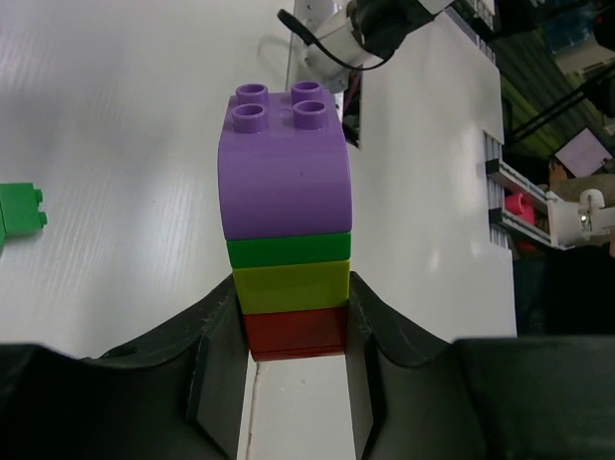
depth check: the point at (524,75) vs the point at (377,263), which is farther

point at (524,75)

depth check: the point at (604,68) vs the point at (182,436), which is farther

point at (604,68)

depth check: the point at (30,79) vs the point at (317,288), which is farther

point at (30,79)

Measure the point at (30,79) to the point at (182,436), straight line. I need it in inches.

13.0

I need to know if the point at (67,348) is closer than 9 in to the camera. (yes/no)

no

I need the actual distance from the point at (524,75) to the point at (604,68), not the on-screen one. I need it in inches.

48.5

